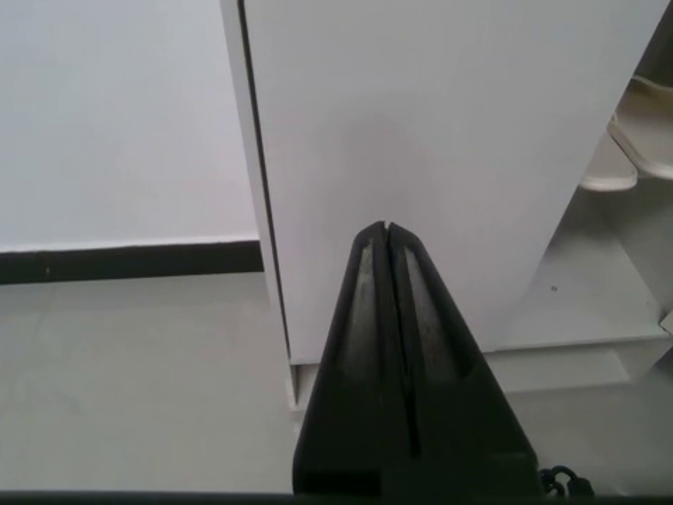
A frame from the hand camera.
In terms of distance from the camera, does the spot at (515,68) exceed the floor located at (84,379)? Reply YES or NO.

NO

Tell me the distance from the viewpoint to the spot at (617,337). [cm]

approx. 55.2 cm

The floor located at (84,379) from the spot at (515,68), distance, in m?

approx. 0.664 m

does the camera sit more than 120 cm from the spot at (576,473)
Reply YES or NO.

NO

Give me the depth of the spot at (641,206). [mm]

approx. 604 mm

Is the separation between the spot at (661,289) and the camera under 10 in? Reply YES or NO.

NO

